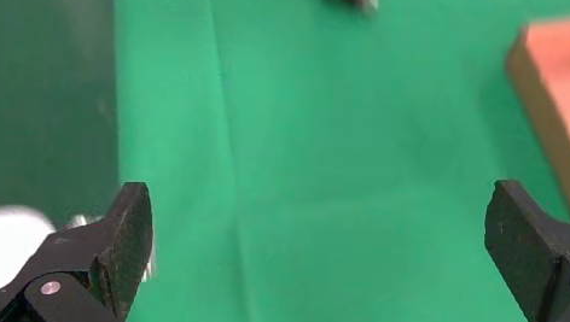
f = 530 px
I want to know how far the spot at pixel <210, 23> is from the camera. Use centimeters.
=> Approximately 54 cm.
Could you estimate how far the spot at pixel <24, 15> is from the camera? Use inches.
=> Estimated at 22 in.
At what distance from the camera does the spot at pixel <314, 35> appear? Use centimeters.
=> It's roughly 53 cm from the lens.
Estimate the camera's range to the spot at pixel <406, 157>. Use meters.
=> I'd say 0.46 m.
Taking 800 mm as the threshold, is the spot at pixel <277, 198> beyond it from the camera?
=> No
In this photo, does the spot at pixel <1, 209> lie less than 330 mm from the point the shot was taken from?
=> No
